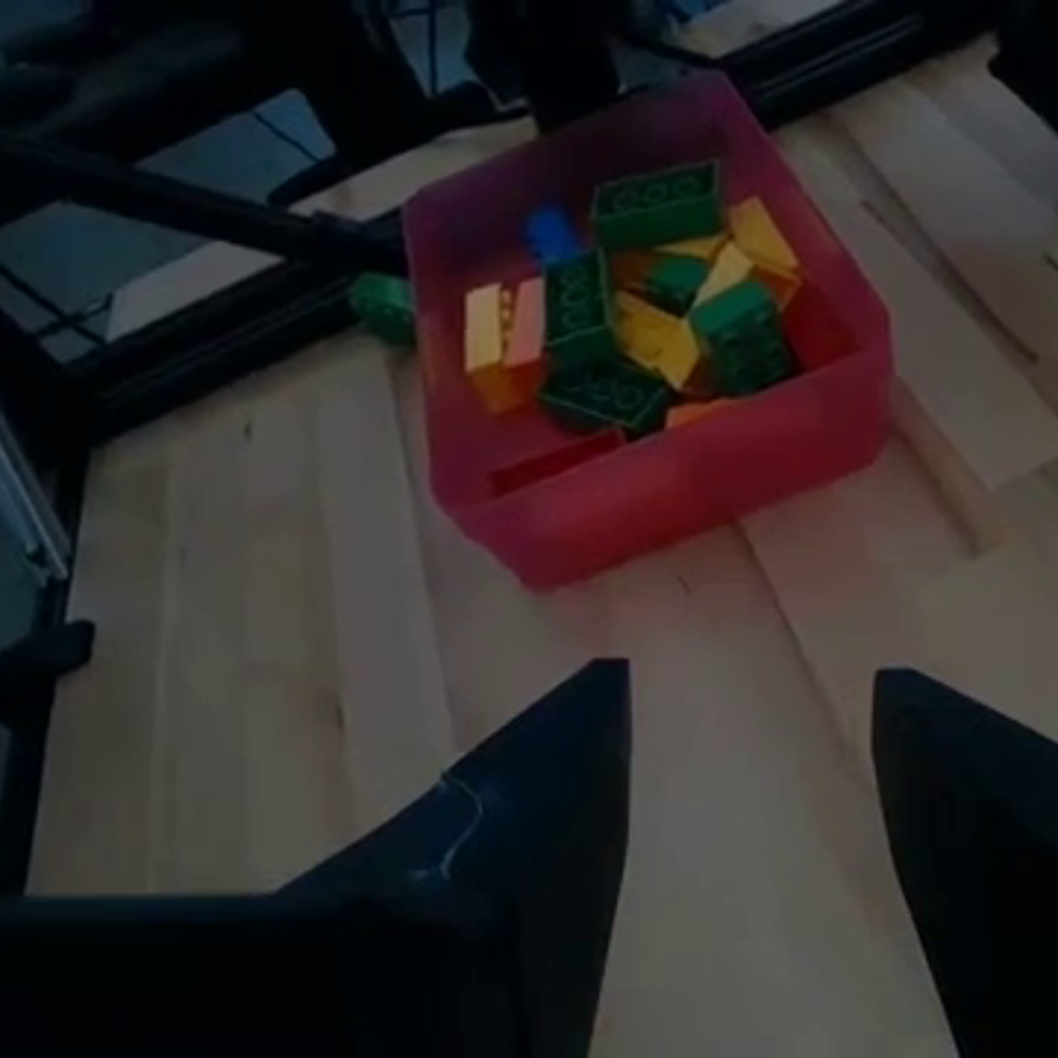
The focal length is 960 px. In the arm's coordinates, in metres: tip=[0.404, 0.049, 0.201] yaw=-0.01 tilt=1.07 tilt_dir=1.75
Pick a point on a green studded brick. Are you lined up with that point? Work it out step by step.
Green studded brick: at (659, 207)
Where the gripper would land if it went straight down: (953, 1050)
Offset right in the picture ≈ -0.072 m
Offset up in the picture ≈ 0.362 m
Picture right, in the arm's axes = (cos(yaw), sin(yaw)) = (cos(-0.01), sin(-0.01)) = (1.000, -0.010)
Picture up, in the arm's axes = (-sin(yaw), cos(yaw)) = (0.010, 1.000)
Move = offset right × picture right + offset up × picture up = -0.072 × (1.000, -0.010) + 0.362 × (0.010, 1.000) = (-0.068, 0.363) m
New position = tip + move = (0.404, 0.049) + (-0.068, 0.363) = (0.336, 0.412) m
Length of the move = √((-0.068)² + 0.363²) = 0.369 m
Lined up (within 0.02 m)? 0.369 ≥ 0.02, so no
